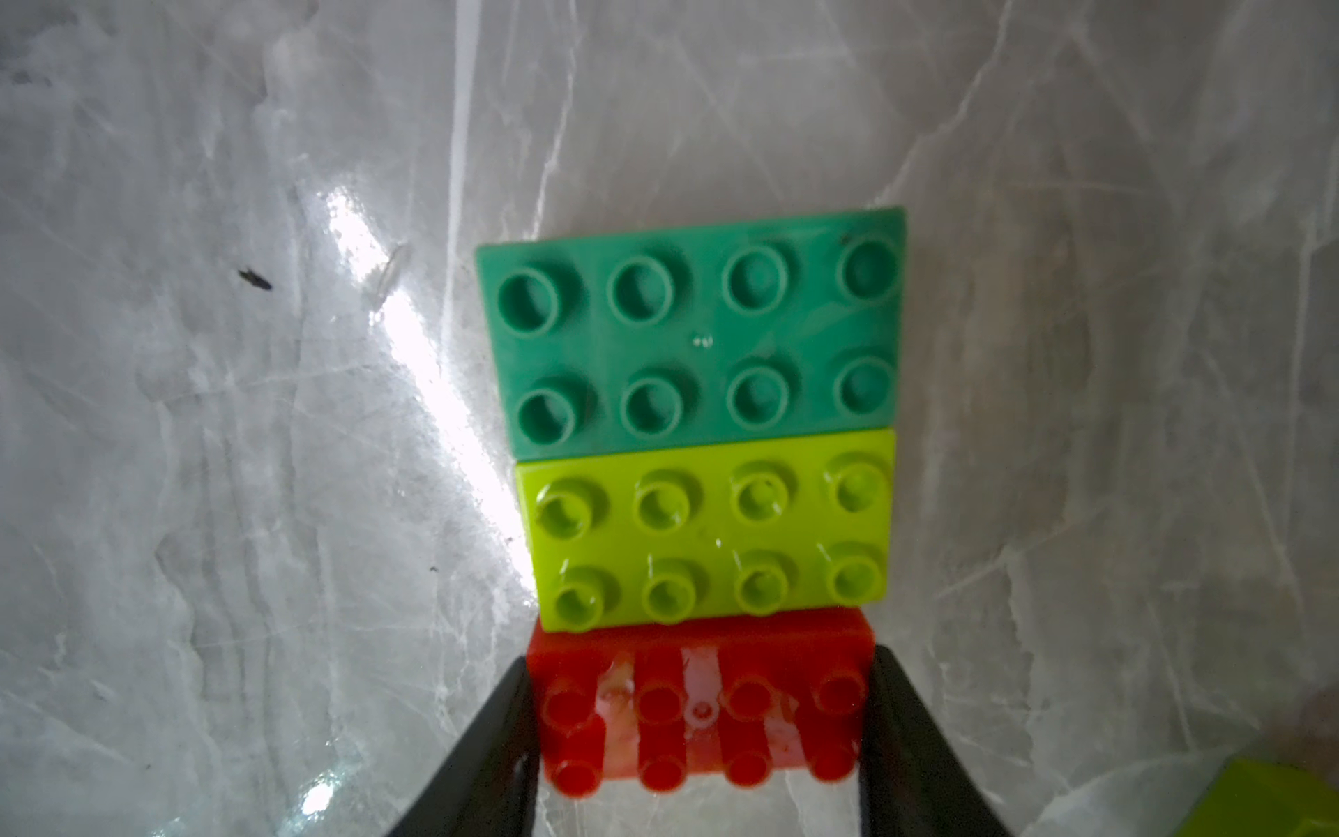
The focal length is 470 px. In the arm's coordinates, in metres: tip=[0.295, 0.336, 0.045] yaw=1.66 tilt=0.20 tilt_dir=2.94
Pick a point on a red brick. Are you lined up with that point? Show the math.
Red brick: pixel (701, 725)
Where the gripper would land: (669, 684)
Error right in the picture ≈ 0.006 m
Error up in the picture ≈ 0.000 m
Picture right, in the arm's axes = (cos(yaw), sin(yaw)) = (cos(1.66), sin(1.66)) = (-0.089, 0.996)
Picture up, in the arm's axes = (-sin(yaw), cos(yaw)) = (-0.996, -0.089)
Move = error right × picture right + error up × picture up = 0.006 × (-0.089, 0.996) + 0.000 × (-0.996, -0.089) = (-0.001, 0.006) m
New position = tip + move = (0.295, 0.336) + (-0.001, 0.006) = (0.294, 0.342) m
Distance to move = √((-0.001)² + 0.006²) = 0.006 m
Lined up (within 0.02 m)? 0.006 < 0.02, so yes
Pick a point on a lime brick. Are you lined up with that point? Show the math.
Lime brick: pixel (711, 524)
Where the gripper would land: (669, 684)
Error right in the picture ≈ 0.006 m
Error up in the picture ≈ 0.038 m
Picture right, in the arm's axes = (cos(yaw), sin(yaw)) = (cos(1.66), sin(1.66)) = (-0.089, 0.996)
Picture up, in the arm's axes = (-sin(yaw), cos(yaw)) = (-0.996, -0.089)
Move = error right × picture right + error up × picture up = 0.006 × (-0.089, 0.996) + 0.038 × (-0.996, -0.089) = (-0.038, 0.003) m
New position = tip + move = (0.295, 0.336) + (-0.038, 0.003) = (0.257, 0.339) m
Distance to move = √((-0.038)² + 0.003²) = 0.038 m
Lined up (within 0.02 m)? 0.038 ≥ 0.02, so no
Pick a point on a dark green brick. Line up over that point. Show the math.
Dark green brick: pixel (690, 330)
Where the gripper would land: (669, 684)
Error right in the picture ≈ 0.003 m
Error up in the picture ≈ 0.067 m
Picture right, in the arm's axes = (cos(yaw), sin(yaw)) = (cos(1.66), sin(1.66)) = (-0.089, 0.996)
Picture up, in the arm's axes = (-sin(yaw), cos(yaw)) = (-0.996, -0.089)
Move = error right × picture right + error up × picture up = 0.003 × (-0.089, 0.996) + 0.067 × (-0.996, -0.089) = (-0.067, -0.003) m
New position = tip + move = (0.295, 0.336) + (-0.067, -0.003) = (0.228, 0.333) m
Distance to move = √((-0.067)² + (-0.003)²) = 0.067 m
Lined up to begin with (within 0.02 m)? 0.067 ≥ 0.02, so no
